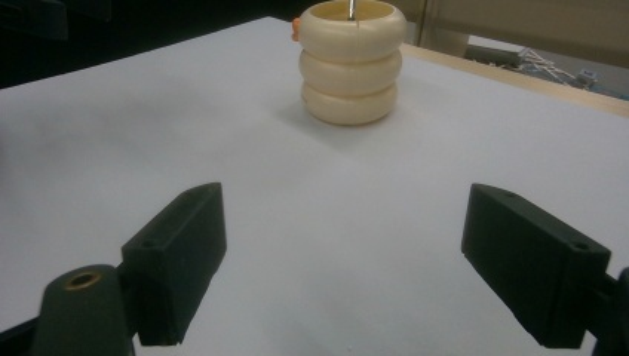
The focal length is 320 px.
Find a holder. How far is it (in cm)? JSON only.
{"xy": [352, 61], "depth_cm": 28.1}
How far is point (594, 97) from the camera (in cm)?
39.9
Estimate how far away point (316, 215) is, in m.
0.239
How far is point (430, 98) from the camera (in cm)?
36.9
